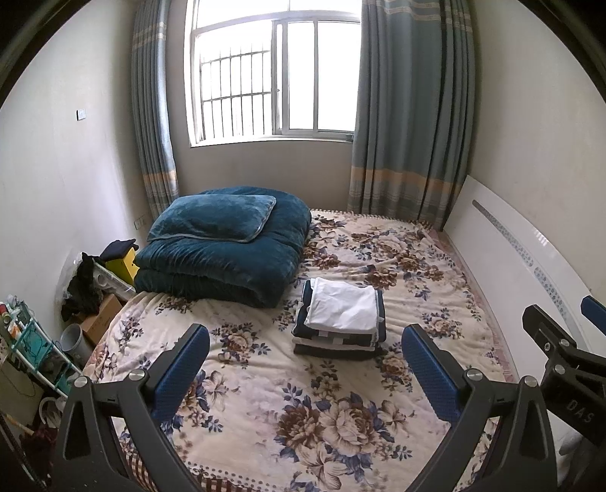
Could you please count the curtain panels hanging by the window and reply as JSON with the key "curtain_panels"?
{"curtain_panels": 2}

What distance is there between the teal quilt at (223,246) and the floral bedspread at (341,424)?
30.3 inches

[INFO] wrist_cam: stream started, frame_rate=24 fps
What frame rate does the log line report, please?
24 fps

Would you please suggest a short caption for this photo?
Gripper above a floral bed

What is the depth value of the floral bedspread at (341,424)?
20.1 inches

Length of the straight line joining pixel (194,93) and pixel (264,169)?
36.7 inches

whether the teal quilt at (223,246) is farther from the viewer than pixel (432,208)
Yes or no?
no

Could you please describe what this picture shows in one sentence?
A bedroom seen from a gripper-mounted camera, with a folded teal quilt and a small stack of folded clothes on a bed with a floral cover, below a bright window.

